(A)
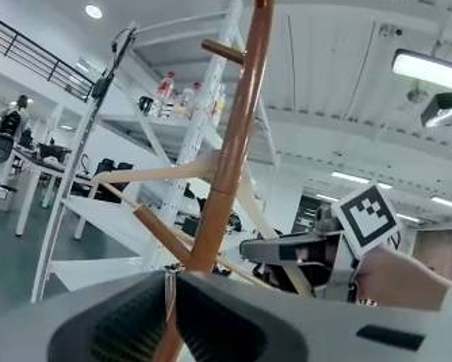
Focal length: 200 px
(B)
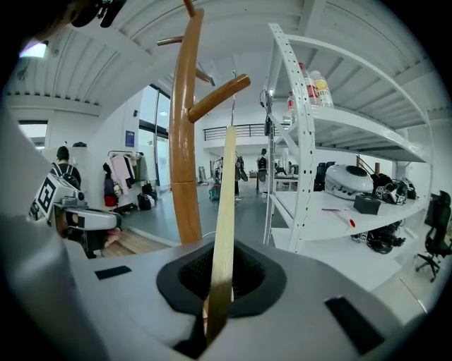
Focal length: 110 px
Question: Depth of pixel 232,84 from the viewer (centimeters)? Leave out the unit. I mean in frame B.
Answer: 9.7

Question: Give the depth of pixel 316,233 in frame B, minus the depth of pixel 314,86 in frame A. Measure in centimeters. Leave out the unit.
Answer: -210.3

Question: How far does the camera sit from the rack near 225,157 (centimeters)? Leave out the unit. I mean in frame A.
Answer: 23.7

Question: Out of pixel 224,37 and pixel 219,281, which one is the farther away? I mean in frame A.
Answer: pixel 224,37

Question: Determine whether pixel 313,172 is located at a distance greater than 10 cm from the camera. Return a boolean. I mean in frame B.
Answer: True

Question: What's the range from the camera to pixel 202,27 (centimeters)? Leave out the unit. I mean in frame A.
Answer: 71.5

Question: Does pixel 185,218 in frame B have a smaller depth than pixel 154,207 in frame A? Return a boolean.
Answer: True

